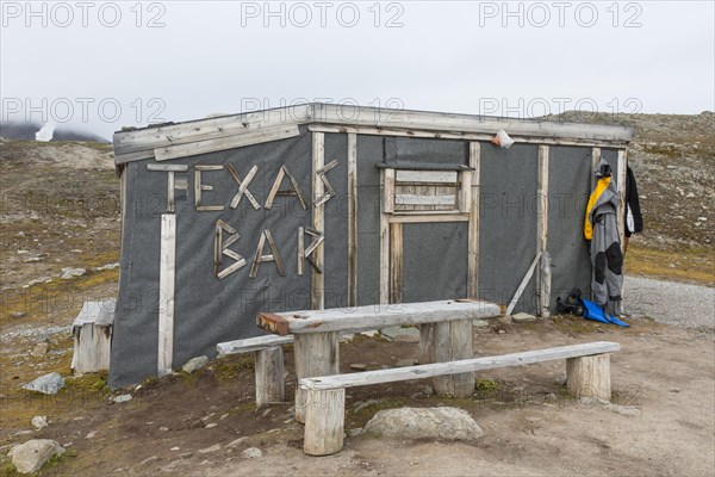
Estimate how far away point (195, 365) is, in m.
7.332
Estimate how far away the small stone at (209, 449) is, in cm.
481.4
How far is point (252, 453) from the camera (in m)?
4.465
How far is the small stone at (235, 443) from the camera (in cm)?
483.6
